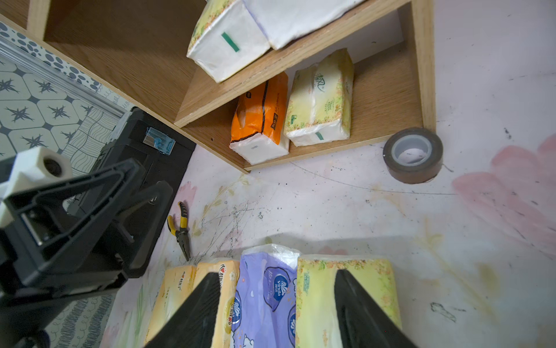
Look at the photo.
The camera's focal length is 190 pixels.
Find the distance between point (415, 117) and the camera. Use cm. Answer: Depth: 24 cm.
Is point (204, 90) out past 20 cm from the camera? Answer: Yes
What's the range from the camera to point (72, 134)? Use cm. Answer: Depth: 63 cm.
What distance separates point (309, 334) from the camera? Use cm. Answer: Approximately 18 cm.
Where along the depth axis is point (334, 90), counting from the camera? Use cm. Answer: Point (334, 90) sits about 26 cm away.
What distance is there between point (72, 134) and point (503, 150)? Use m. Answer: Approximately 0.99 m.
